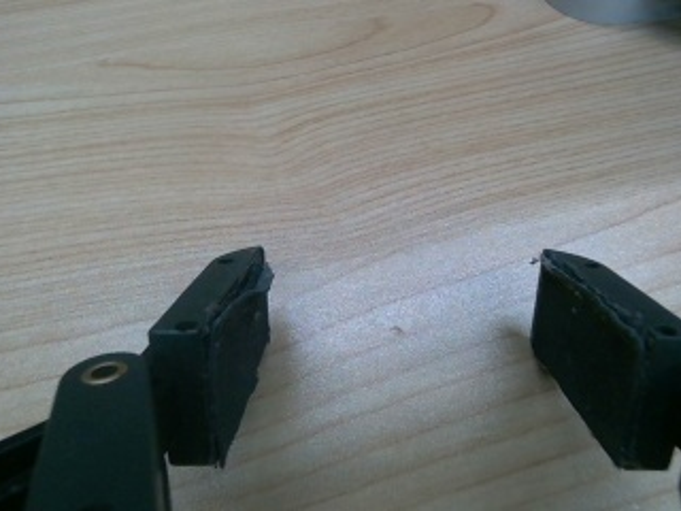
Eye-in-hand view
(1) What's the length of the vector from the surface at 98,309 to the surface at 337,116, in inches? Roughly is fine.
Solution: About 3 in.
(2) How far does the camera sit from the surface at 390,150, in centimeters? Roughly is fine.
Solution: About 14 cm.
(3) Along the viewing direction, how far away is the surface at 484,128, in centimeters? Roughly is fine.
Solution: About 14 cm.
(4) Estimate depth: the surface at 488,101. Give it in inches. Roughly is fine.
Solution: About 6 in.
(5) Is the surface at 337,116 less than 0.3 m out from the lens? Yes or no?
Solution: Yes.
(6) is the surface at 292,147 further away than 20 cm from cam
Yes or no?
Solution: No.
